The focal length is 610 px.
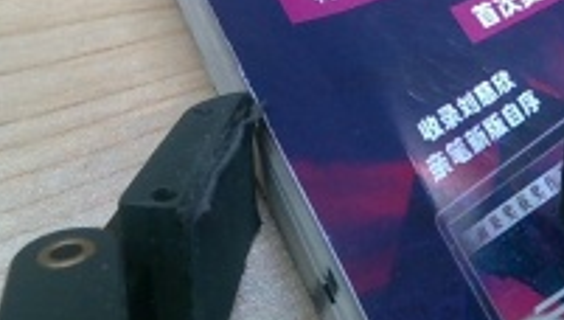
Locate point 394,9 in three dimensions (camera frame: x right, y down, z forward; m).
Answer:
(0.023, -0.031, 0.121)

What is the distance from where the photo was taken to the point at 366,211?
0.323 ft

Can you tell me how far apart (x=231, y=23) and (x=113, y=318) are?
0.210 ft

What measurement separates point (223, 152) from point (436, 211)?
42mm

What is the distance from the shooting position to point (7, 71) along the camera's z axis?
11.6cm

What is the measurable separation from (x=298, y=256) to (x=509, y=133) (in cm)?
4.6

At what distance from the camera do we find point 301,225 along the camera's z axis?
101 millimetres

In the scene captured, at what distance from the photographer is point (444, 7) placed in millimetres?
124

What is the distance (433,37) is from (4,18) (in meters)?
0.084

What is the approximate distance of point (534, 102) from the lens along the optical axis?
11.7 centimetres

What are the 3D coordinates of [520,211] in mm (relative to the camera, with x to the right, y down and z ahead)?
(42, 9, 105)

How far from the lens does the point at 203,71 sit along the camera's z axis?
0.401 feet

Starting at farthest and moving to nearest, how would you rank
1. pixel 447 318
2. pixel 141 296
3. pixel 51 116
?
pixel 51 116 > pixel 447 318 > pixel 141 296

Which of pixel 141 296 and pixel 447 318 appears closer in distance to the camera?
pixel 141 296

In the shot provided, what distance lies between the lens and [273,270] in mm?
107

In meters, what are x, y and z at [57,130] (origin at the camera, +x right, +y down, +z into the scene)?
(-0.040, -0.006, 0.112)

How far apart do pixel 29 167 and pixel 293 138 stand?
0.046 m

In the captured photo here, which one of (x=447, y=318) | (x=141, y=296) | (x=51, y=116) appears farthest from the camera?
(x=51, y=116)

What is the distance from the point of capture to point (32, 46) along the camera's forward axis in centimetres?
11.9

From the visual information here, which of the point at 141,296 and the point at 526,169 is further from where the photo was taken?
the point at 526,169

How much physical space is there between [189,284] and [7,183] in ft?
0.175

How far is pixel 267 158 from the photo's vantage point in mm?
104
